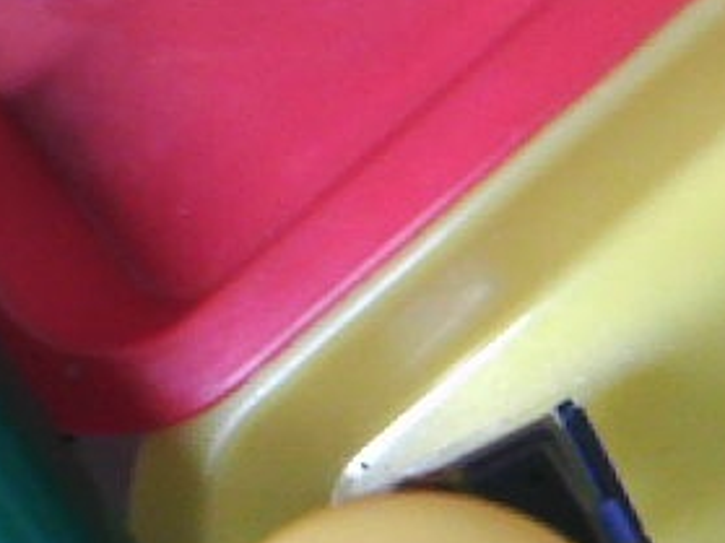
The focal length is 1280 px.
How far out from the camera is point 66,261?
22.3cm

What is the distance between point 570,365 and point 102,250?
86mm

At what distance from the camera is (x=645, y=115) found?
19.6cm

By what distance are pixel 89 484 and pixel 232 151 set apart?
79 millimetres

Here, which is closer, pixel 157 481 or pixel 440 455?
pixel 157 481

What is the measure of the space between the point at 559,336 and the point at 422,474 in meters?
0.033

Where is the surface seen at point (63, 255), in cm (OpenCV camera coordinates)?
(-5.2, -0.3, 22.4)

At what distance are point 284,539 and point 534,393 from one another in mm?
127

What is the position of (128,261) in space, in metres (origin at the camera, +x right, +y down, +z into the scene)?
(-0.042, -0.002, 0.233)

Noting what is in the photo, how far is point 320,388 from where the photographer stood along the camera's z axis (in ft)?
0.656

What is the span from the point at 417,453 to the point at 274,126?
64 mm

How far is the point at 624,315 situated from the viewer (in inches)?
8.37

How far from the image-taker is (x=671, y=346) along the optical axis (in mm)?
210

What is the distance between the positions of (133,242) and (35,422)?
0.065m

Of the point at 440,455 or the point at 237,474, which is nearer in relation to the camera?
the point at 237,474

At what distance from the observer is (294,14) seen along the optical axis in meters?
0.234

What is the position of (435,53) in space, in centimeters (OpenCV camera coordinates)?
(1.3, -3.8, 22.4)

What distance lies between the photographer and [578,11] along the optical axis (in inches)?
7.48

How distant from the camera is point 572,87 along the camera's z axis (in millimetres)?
189

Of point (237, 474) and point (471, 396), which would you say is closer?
point (237, 474)

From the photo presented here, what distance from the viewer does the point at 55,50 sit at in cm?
24.5
